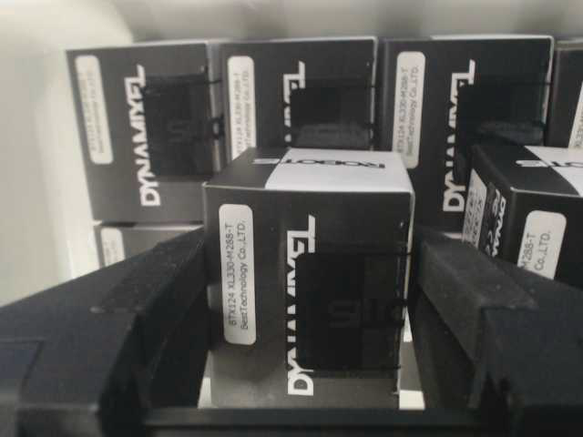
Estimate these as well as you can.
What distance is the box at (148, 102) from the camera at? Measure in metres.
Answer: Depth: 0.175 m.
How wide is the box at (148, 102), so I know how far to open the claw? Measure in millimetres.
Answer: Something like 44 mm.
